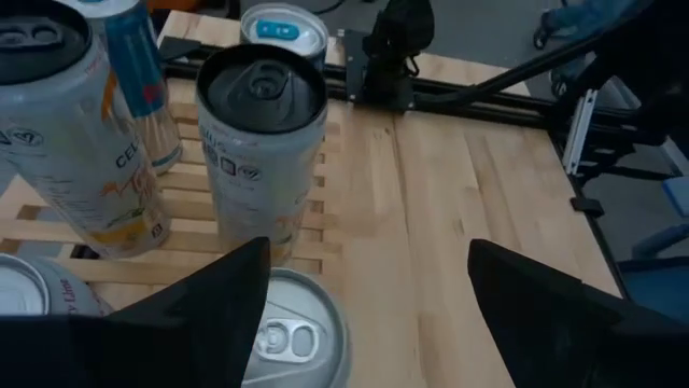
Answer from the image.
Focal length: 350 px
Starting above the silver can near (x=299, y=357), does the gripper need to move right in the image to reach the pale can near (x=41, y=289)?
Options: yes | no
Answer: no
If I want a cropped picture showing the pale can near (x=41, y=289) without the silver can near (x=299, y=357), should I cut from the left or right side?
Options: right | left
Answer: right
